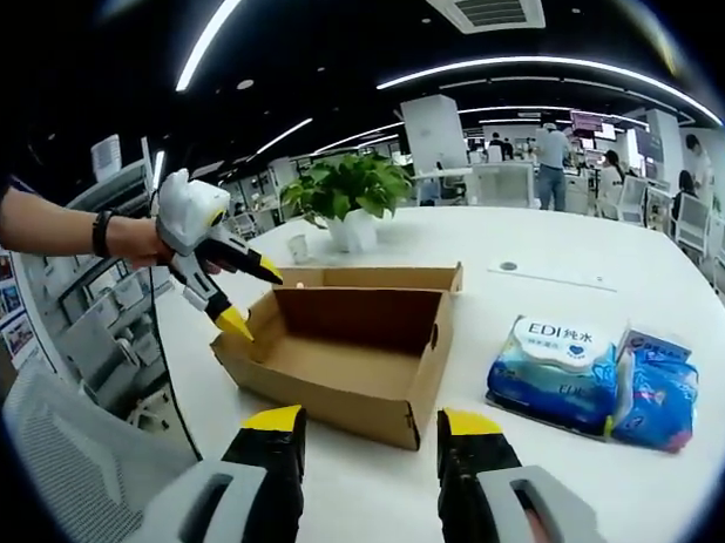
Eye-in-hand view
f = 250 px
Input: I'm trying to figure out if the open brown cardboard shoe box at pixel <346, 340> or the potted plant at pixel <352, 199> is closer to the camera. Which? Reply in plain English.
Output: The open brown cardboard shoe box.
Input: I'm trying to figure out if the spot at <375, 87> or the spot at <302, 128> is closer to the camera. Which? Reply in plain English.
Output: The spot at <375, 87>.
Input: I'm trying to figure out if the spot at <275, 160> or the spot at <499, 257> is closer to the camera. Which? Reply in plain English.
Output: The spot at <499, 257>.
